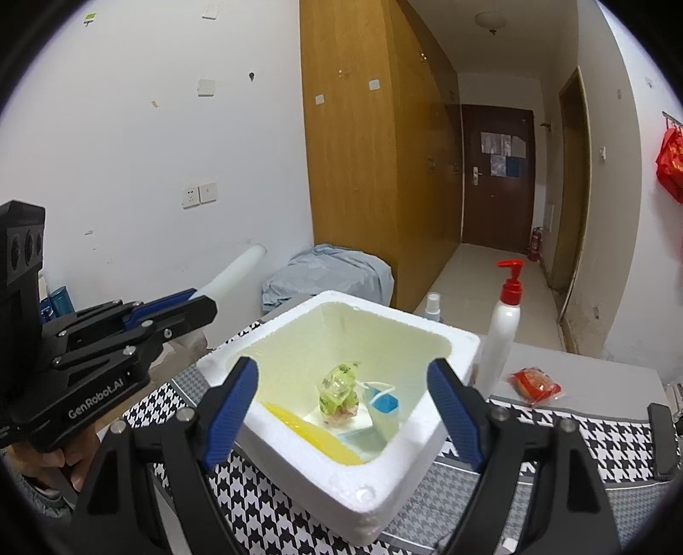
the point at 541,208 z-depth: 262.3 cm
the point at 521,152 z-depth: 248.3 cm
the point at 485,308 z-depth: 190.5 cm
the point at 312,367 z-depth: 28.1 cm
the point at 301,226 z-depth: 158.0 cm
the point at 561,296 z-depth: 185.9 cm
